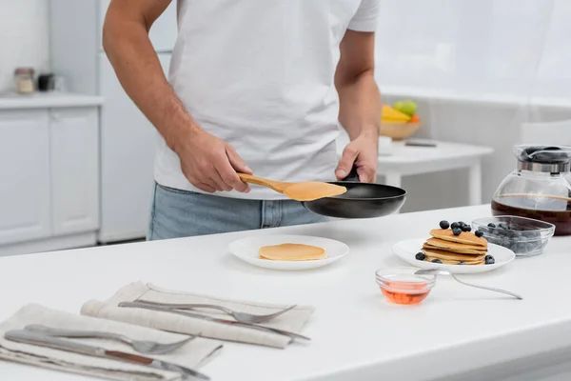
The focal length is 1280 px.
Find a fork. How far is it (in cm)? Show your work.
Position in the image: (109, 335)
Edge pixels: (24, 328), (195, 337)
Size in the image = √((195 − 24)² + (337 − 328)²) = 171 px
Actual size ≈ 21.6 cm
Depth = focal length × actual size / size in the image = 1280 × 21.6 / 171 = 161.7 cm
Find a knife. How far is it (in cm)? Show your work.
Position in the image: (209, 319)
Edge pixels: (122, 302), (308, 338)
Size in the image = √((308 − 122)² + (338 − 302)²) = 189 px
Actual size ≈ 26.1 cm
Depth = focal length × actual size / size in the image = 1280 × 26.1 / 189 = 176.8 cm
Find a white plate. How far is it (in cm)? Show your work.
Position in the image: (417, 246)
Edge pixels: (393, 251), (512, 260)
Size in the image = √((512 − 393)² + (260 − 251)²) = 119 px
Actual size ≈ 19.7 cm
Depth = focal length × actual size / size in the image = 1280 × 19.7 / 119 = 211.9 cm
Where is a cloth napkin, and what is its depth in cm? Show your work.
Position in the image: (197, 324)
Edge pixels: (87, 303), (302, 326)
Size in the image = √((302 − 87)² + (326 − 303)²) = 216 px
Actual size ≈ 28.8 cm
Depth = focal length × actual size / size in the image = 1280 × 28.8 / 216 = 170.7 cm
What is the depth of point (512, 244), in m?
2.182
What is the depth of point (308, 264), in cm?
201.0
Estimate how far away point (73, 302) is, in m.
1.837
